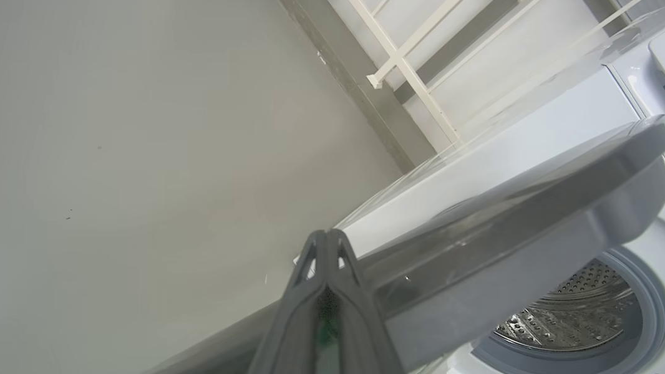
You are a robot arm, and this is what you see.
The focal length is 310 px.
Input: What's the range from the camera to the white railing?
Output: Approx. 132.4cm.
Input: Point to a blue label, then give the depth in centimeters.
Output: Can't see any blue label.
